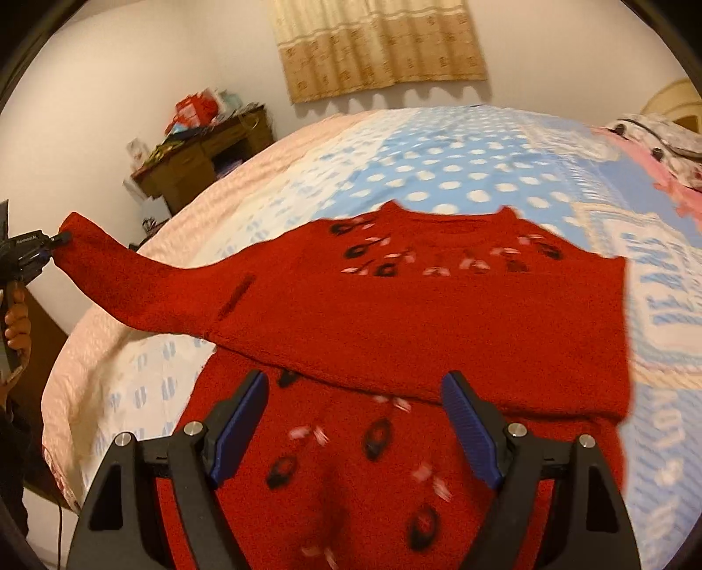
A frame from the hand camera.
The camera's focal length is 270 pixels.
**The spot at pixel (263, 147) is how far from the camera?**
The camera is 1950 mm from the spot at pixel (263, 147).

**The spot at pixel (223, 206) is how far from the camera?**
The camera is 512 mm from the spot at pixel (223, 206).

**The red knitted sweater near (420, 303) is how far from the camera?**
The camera is 218 mm from the red knitted sweater near (420, 303).

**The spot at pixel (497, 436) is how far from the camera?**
The camera is 66 mm from the spot at pixel (497, 436).

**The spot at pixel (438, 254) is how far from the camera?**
The camera is 256 mm from the spot at pixel (438, 254).

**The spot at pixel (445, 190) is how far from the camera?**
The camera is 350 mm from the spot at pixel (445, 190).

